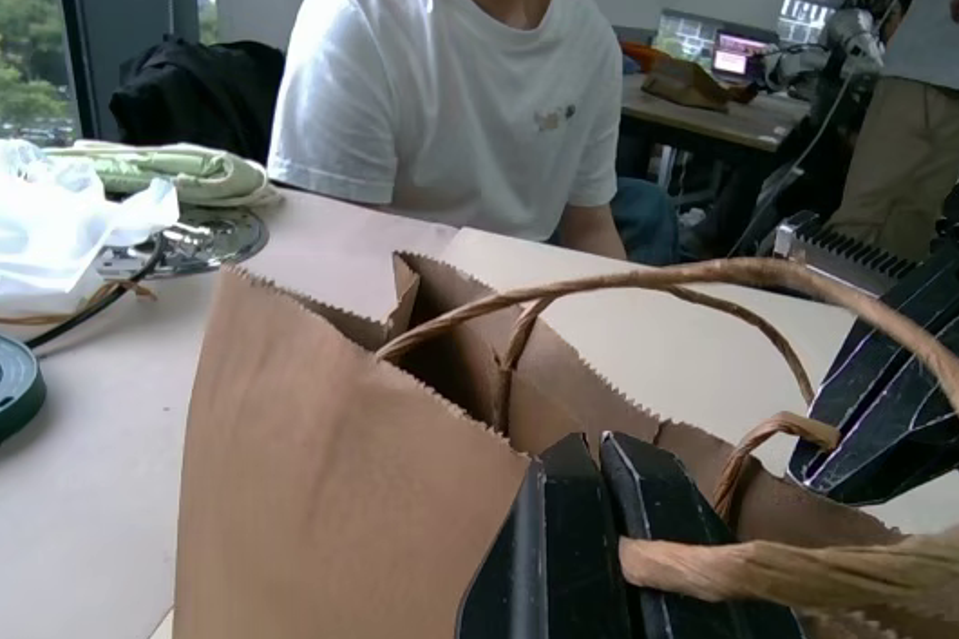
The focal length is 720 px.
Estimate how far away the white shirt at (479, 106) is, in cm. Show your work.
Real span ≈ 39.5 cm
Edges: (280, 92), (618, 116)
Span in the image = √((618 - 280)² + (116 - 92)²) = 339 px
Depth = focal length × real span / span in the image = 720 × 39.5 / 339 = 83.9 cm
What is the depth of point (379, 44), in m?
0.74
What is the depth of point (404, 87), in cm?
77.1
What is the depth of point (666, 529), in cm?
6.8
